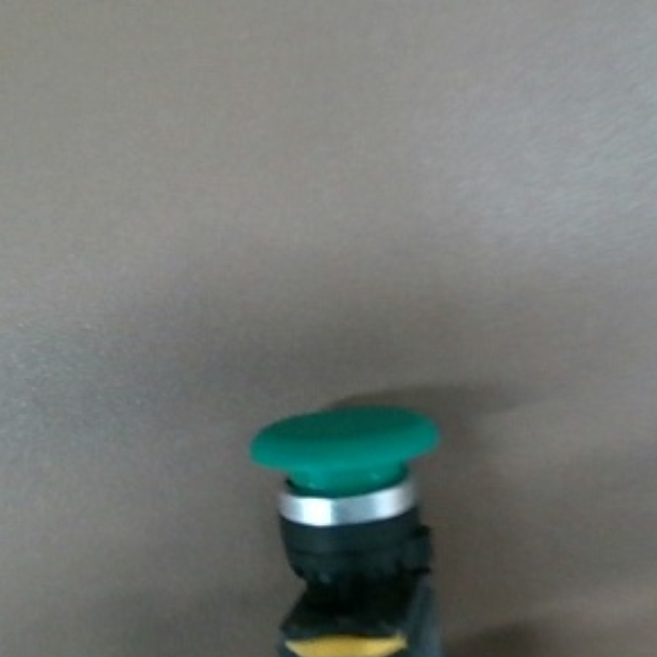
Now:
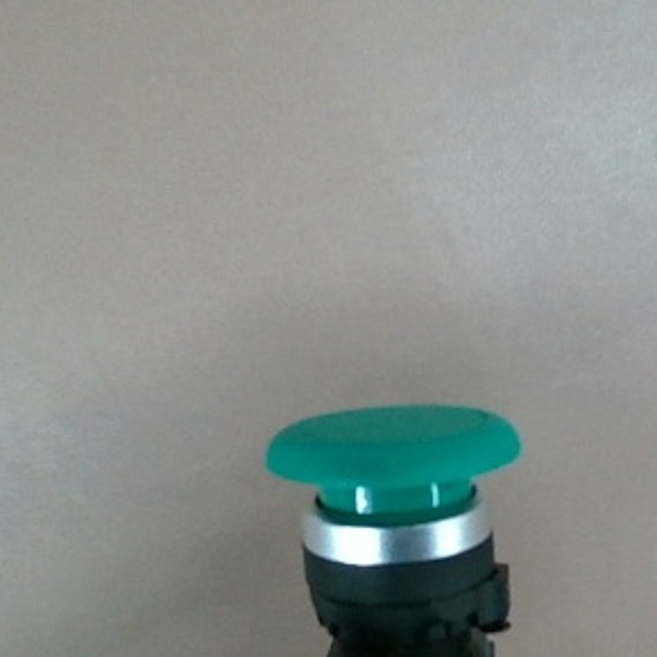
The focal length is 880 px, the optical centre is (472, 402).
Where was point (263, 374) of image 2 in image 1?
[156, 431]
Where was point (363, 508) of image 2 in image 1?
moved
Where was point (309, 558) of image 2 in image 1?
moved
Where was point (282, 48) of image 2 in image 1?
out of view
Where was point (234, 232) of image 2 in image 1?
[132, 200]
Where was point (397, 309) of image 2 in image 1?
[377, 357]
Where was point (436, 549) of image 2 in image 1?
moved
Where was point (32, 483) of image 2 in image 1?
out of view
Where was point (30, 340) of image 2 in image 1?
out of view
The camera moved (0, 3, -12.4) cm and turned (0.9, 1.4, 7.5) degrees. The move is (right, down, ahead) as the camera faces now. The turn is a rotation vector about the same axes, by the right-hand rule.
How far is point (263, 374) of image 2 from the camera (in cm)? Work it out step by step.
Match in image 1: (156, 431)
Lens distortion: small
Corrected for the turn = (156, 431) rotated by (-0.9, -1.4, -7.5) degrees = (139, 488)
Disparity in x = 139 - 263 = -124 px
Pixels from centre = 139 - 472 = -333 px
Depth = (focal length × move right - pixels from centre × move ahead) / disparity = (880 × 0 - (-333) × (-12.4)) / (-124) = (0 - 4129.2) / (-124) = -4129.2 / (-124) = 33.3 cm
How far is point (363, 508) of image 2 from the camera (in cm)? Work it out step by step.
Match in image 1: it moved, so can't triangulate
Depth ≈ 13.7 cm
